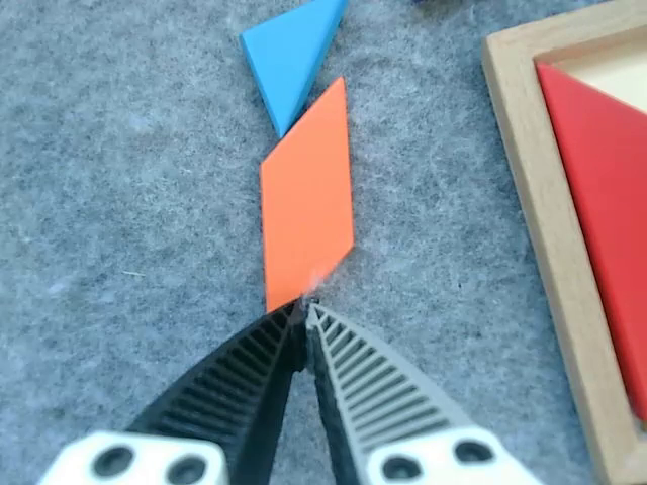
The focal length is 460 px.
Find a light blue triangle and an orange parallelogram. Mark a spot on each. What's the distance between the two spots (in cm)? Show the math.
Light blue triangle: at (293, 50), depth ≈ 12.9 cm
Orange parallelogram: at (306, 208), depth ≈ 12.4 cm
Gap in the image plane ≈ 4.5 cm
Depth gap = 12.9 − 12.4 = 0.5 cm
Total distance = √(gap in the image plane² + depth gap²) = √(4.5² + 0.5²) = 4.5 cm
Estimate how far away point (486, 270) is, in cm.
12.7
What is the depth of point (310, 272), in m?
0.12
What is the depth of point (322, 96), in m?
0.13
